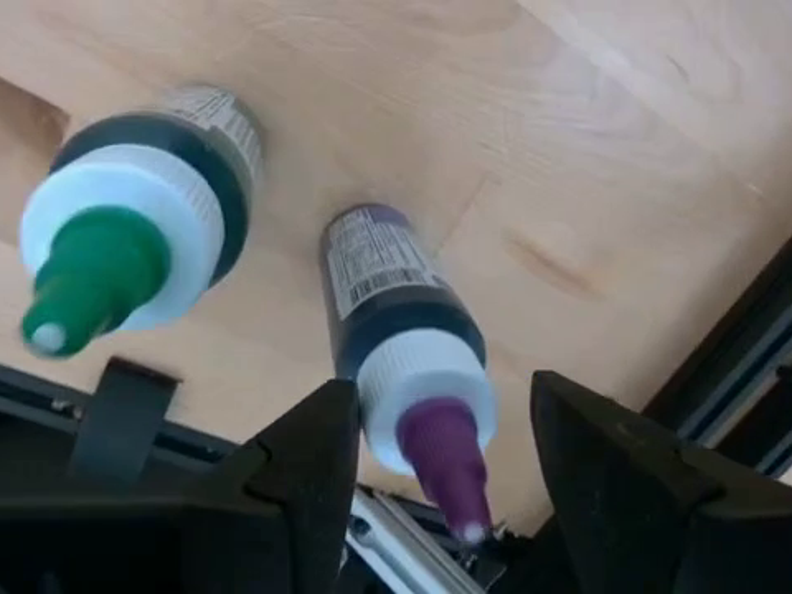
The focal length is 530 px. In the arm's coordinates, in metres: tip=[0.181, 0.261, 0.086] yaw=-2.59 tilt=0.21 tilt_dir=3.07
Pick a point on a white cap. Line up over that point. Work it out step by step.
White cap: pixel (426, 388)
Going straight down, the gripper lands at: (446, 392)
Error right in the picture ≈ -0.008 m
Error up in the picture ≈ 0.012 m
Picture right, in the arm's axes = (cos(yaw), sin(yaw)) = (cos(-2.59), sin(-2.59)) = (-0.852, -0.524)
Picture up, in the arm's axes = (-sin(yaw), cos(yaw)) = (0.524, -0.852)
Move = error right × picture right + error up × picture up = -0.008 × (-0.852, -0.524) + 0.012 × (0.524, -0.852) = (0.013, -0.006) m
Target = tip + move = (0.181, 0.261) + (0.013, -0.006) = (0.194, 0.255) m
Distance to move = √(0.013² + (-0.006)²) = 0.014 m
Already lined up (within 0.02 m)? 0.014 < 0.02, so yes
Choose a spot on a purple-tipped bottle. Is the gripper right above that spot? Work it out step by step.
Purple-tipped bottle: pixel (393, 314)
Going straight down, the gripper lands at: (446, 392)
Error right in the picture ≈ -0.010 m
Error up in the picture ≈ 0.016 m
Picture right, in the arm's axes = (cos(yaw), sin(yaw)) = (cos(-2.59), sin(-2.59)) = (-0.852, -0.524)
Picture up, in the arm's axes = (-sin(yaw), cos(yaw)) = (0.524, -0.852)
Move = error right × picture right + error up × picture up = -0.010 × (-0.852, -0.524) + 0.016 × (0.524, -0.852) = (0.017, -0.008) m
Target = tip + move = (0.181, 0.261) + (0.017, -0.008) = (0.198, 0.253) m
Distance to move = √(0.017² + (-0.008)²) = 0.019 m
Lined up (within 0.02 m)? 0.019 < 0.02, so yes
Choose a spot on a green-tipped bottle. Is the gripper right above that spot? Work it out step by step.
Green-tipped bottle: pixel (129, 215)
Going straight down, the gripper lands at: (446, 392)
Error right in the picture ≈ -0.051 m
Error up in the picture ≈ 0.043 m
Picture right, in the arm's axes = (cos(yaw), sin(yaw)) = (cos(-2.59), sin(-2.59)) = (-0.852, -0.524)
Picture up, in the arm's axes = (-sin(yaw), cos(yaw)) = (0.524, -0.852)
Move = error right × picture right + error up × picture up = -0.051 × (-0.852, -0.524) + 0.043 × (0.524, -0.852) = (0.066, -0.010) m
Target = tip + move = (0.181, 0.261) + (0.066, -0.010) = (0.247, 0.251) m
Distance to move = √(0.066² + (-0.010)²) = 0.067 m
Lined up (within 0.02 m)? 0.067 ≥ 0.02, so no
